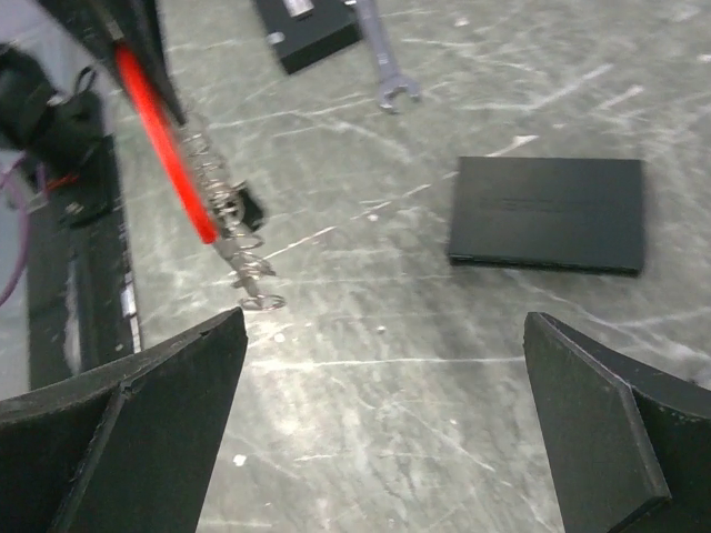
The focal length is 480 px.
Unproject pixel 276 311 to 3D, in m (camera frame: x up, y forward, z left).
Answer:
(-0.042, 0.459, 0.073)

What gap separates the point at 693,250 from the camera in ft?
1.21

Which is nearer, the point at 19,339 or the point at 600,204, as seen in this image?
the point at 600,204

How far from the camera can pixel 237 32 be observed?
2.072 feet

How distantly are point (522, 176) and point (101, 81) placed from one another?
0.57 metres

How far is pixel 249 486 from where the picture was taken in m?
0.40

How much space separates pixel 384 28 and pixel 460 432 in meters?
0.46

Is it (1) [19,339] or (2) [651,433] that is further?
(1) [19,339]

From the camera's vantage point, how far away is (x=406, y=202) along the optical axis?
464mm

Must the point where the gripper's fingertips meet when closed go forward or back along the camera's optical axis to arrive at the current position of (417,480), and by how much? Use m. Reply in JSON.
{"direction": "forward", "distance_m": 0.218}

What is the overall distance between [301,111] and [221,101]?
110 mm

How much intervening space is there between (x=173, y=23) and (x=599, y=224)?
2.010 feet

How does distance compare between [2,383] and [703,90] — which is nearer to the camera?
[703,90]

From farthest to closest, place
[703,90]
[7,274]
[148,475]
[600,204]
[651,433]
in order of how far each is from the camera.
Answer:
[7,274]
[703,90]
[600,204]
[148,475]
[651,433]

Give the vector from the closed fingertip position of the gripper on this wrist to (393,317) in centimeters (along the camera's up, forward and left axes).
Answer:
(-2.6, 27.4, -2.5)

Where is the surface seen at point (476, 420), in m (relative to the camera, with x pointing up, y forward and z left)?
(-0.121, 0.371, -0.095)

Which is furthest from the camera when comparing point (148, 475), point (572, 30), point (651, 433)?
point (572, 30)

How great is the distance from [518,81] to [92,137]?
0.49 m

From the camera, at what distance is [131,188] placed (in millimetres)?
576

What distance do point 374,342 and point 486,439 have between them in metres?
0.12

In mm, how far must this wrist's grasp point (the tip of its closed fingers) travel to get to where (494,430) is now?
260

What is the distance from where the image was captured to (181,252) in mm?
518

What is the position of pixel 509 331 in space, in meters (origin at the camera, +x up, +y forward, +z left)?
(-0.054, 0.389, -0.128)

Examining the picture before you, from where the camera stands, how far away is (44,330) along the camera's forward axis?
20.59 inches

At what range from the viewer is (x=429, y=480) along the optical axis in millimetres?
365

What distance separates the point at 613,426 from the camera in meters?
0.08

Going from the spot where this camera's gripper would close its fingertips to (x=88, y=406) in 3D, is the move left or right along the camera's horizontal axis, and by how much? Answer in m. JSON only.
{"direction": "left", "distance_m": 0.053}
